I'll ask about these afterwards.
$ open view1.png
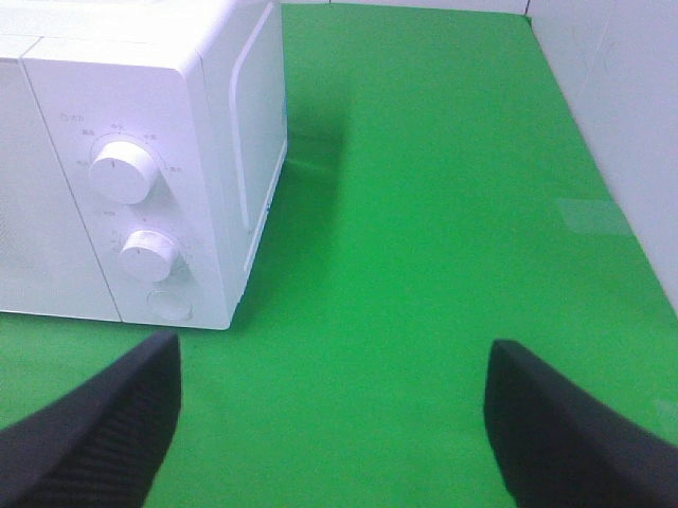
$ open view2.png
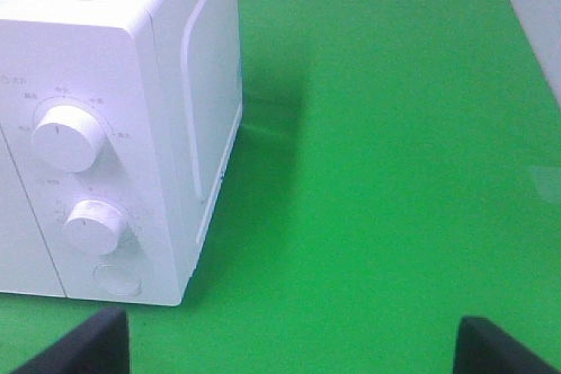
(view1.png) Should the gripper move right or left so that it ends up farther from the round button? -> Right.
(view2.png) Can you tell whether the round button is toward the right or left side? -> Left.
